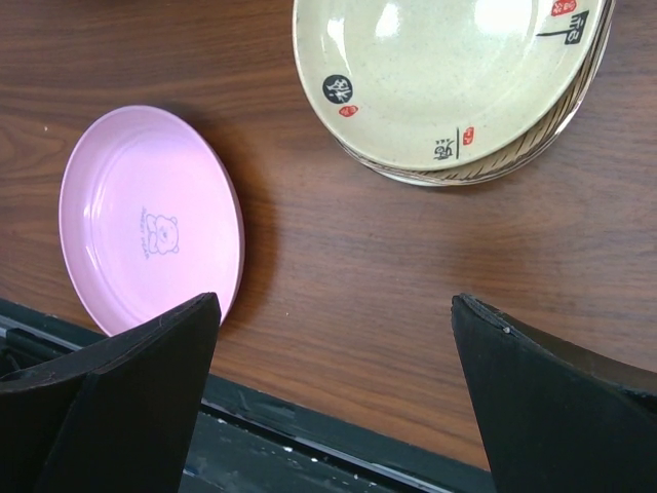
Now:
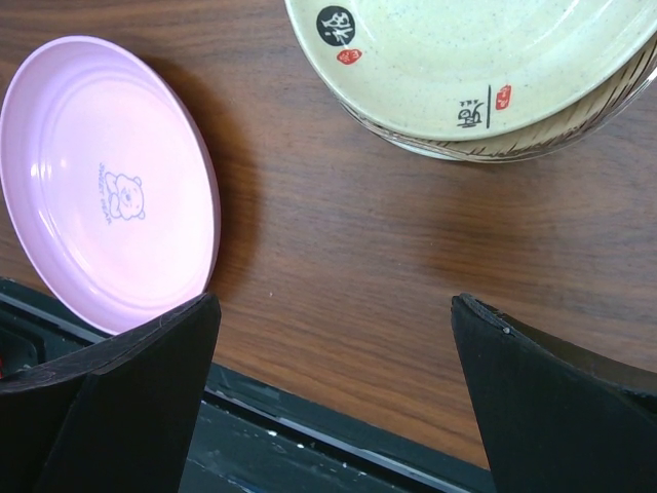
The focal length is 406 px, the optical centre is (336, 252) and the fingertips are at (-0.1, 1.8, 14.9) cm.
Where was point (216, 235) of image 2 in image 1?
[240, 261]
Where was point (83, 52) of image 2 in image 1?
[137, 118]
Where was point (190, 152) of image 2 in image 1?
[220, 193]
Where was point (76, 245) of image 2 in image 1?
[116, 278]
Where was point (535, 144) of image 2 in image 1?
[494, 169]
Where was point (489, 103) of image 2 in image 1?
[458, 140]
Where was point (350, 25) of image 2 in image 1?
[349, 88]
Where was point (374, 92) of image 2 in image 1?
[368, 137]
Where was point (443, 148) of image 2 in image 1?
[424, 176]
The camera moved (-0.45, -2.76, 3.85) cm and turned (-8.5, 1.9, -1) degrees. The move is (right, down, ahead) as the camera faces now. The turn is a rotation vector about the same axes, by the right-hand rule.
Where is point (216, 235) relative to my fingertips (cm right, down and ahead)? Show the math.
In image 1: (240, 261)
Lens distortion: small
Without the rotation = (240, 261) rotated by (8.5, -1.9, 1) degrees = (225, 198)
Parallax in y = 198 - 235 = -37 px
Pixels from centre = 198 - 252 = -54 px
Depth = (focal length × move down - pixels from centre × move ahead) / parallax = (406 × (-2.76) - (-54) × 3.85) / (-37) = (-1120.56 - (-207.9)) / (-37) = -912.66 / (-37) = 24.7 cm
Right of the camera = (x - centre x) × depth / focal length = (216 - 336) × 24.7 / 406 = -7.3 cm
Down from the camera = (y - centre y) × depth / focal length = (235 - 252) × 24.7 / 406 = -1.0 cm
From the fingertips = (right, down, depth) - fingertips = (-7.3, -1.0, 24.7) - (-0.1, 1.8, 14.9) = (-7.2, -2.8, 9.8) cm
Between the fingers? no
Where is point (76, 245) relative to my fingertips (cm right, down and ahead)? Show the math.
In image 1: (116, 278)
Lens distortion: small
Without the rotation = (116, 278) rotated by (8.5, -1.9, 1) degrees = (98, 214)
Parallax in y = 214 - 245 = -31 px
Pixels from centre = 214 - 252 = -38 px
Depth = (focal length × move down - pixels from centre × move ahead) / parallax = (406 × (-2.76) - (-38) × 3.85) / (-31) = (-1120.56 - (-146.3)) / (-31) = -974.26 / (-31) = 31.4 cm
Right of the camera ≈ -20.4 cm
Down from the camera ≈ -0.5 cm
From the fingertips = (right, down, depth) - fingertips = (-20.4, -0.5, 31.4) - (-0.1, 1.8, 14.9) = (-20.3, -2.3, 16.5) cm
Between the fingers? no
